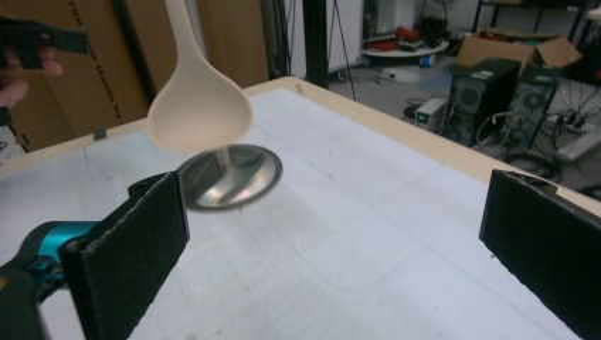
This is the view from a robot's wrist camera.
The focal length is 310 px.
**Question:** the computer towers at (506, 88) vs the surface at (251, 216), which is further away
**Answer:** The computer towers at (506, 88).

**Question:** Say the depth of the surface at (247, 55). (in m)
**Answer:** 1.94 m.

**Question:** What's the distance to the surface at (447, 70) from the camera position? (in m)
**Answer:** 2.74 m.

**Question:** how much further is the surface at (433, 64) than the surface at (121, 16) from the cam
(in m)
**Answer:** 1.40 m.

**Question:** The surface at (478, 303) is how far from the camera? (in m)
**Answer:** 0.24 m.

